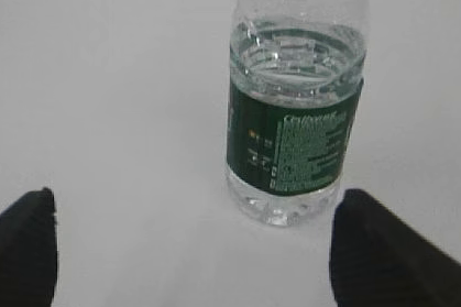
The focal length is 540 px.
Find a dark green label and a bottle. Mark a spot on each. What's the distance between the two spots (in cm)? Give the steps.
Dark green label: at (286, 151), depth ~ 24.4 cm
Bottle: at (298, 30), depth ~ 22.6 cm
Gap in the image plane ~ 5.2 cm
Depth gap = 24.4 - 22.6 = 1.8 cm
Distance = sqrt(gap in the image plane**2 + depth gap**2) = sqrt(5.2**2 + 1.8**2) = 5.5 cm
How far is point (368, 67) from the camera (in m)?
0.40
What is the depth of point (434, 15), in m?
0.45
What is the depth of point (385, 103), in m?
0.36
